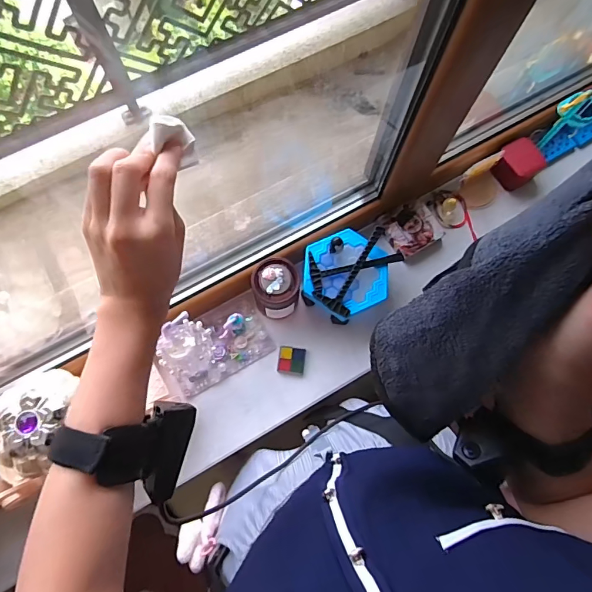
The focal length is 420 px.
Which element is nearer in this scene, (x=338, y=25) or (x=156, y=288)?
(x=156, y=288)

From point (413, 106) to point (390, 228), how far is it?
0.228 metres

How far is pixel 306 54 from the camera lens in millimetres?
1454

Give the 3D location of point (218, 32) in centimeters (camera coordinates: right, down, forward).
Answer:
(-23.5, -80.1, 127.6)

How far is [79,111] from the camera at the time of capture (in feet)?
4.150

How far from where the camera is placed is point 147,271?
27.8 centimetres

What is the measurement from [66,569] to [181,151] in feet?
0.863

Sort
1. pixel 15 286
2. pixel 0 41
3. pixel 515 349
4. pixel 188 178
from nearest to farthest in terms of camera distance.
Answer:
pixel 515 349 → pixel 15 286 → pixel 0 41 → pixel 188 178

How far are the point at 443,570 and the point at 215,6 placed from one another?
142.4 centimetres

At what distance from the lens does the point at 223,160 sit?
1.422 metres

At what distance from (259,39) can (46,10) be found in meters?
0.610

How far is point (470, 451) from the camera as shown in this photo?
0.280 metres

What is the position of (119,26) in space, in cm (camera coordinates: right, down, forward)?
(-46.4, -70.8, 110.4)

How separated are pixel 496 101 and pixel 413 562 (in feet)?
2.391

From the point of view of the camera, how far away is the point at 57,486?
259 millimetres

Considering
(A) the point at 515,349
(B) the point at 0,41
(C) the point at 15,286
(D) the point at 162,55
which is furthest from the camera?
(D) the point at 162,55

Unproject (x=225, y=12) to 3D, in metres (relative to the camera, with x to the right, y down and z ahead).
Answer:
(-0.208, -0.831, 1.231)

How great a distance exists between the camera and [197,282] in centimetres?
60.3

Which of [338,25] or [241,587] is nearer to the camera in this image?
[241,587]

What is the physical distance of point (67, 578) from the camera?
0.783 ft

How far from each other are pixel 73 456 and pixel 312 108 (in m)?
1.450

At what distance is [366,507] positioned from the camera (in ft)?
0.980
